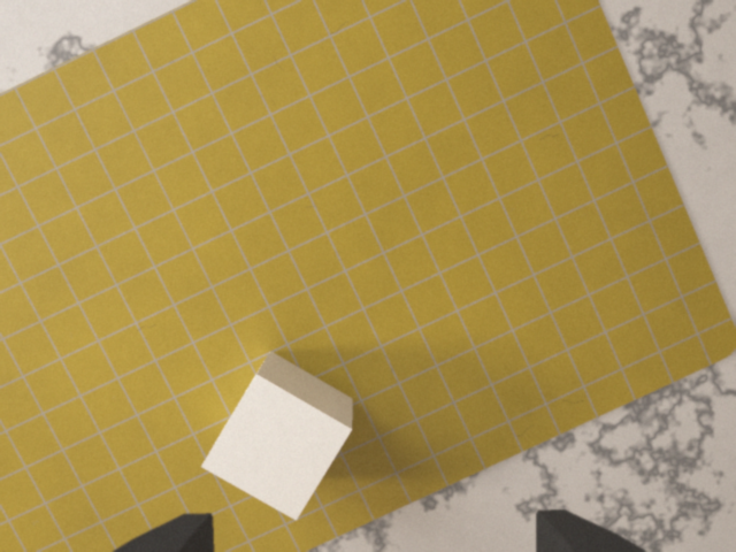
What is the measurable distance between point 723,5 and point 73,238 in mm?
250

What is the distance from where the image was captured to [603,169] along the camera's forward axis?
0.253 m

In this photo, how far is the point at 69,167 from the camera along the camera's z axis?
0.819ft

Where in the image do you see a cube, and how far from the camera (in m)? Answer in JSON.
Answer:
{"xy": [282, 436], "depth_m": 0.224}

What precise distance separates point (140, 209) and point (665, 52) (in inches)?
7.80

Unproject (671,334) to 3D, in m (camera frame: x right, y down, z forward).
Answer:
(0.114, 0.022, 0.260)

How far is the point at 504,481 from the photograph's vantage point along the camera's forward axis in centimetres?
26.5

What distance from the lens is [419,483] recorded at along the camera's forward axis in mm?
264

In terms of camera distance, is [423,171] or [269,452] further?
[423,171]

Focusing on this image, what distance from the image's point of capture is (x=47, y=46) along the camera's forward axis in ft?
0.807

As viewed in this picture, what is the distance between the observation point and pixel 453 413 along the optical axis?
10.29 inches

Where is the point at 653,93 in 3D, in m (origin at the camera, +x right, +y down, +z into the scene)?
(0.104, -0.066, 0.251)

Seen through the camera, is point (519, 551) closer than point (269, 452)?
No

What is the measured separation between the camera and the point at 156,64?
0.809ft

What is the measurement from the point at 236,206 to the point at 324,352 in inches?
2.48

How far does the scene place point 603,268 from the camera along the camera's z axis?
10.11 inches
